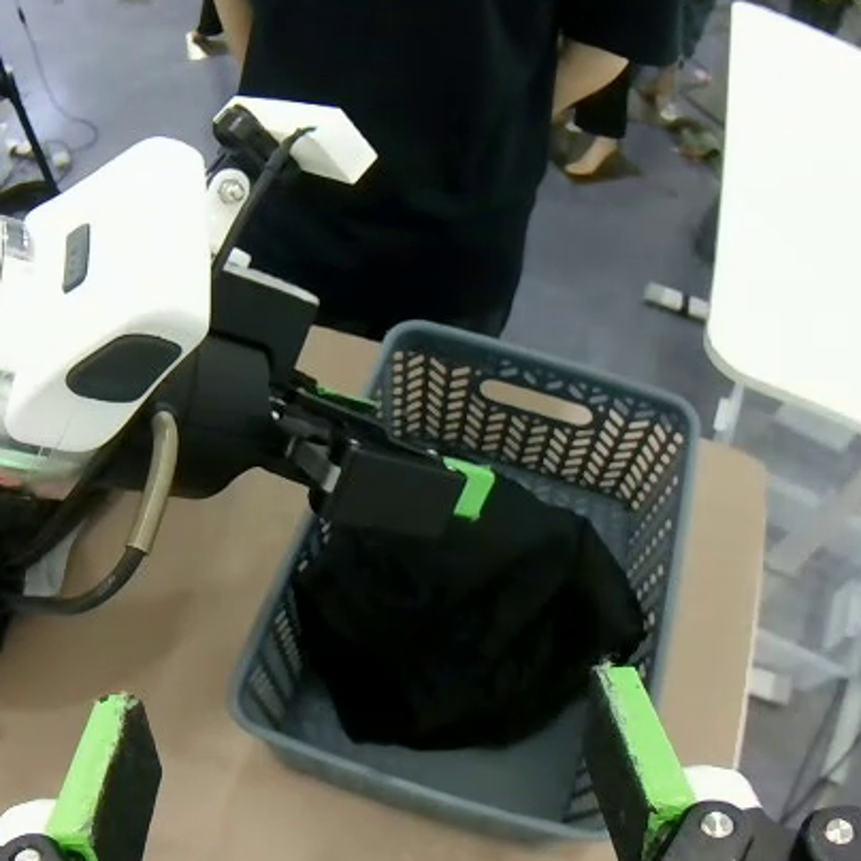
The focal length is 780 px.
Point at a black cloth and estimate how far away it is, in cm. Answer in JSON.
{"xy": [455, 642], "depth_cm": 43.8}
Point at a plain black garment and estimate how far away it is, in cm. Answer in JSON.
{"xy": [435, 58], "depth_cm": 60.1}
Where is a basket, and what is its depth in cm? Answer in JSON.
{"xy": [602, 446], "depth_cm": 56.8}
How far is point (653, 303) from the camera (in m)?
2.00
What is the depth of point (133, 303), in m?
0.18
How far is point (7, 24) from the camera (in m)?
2.84
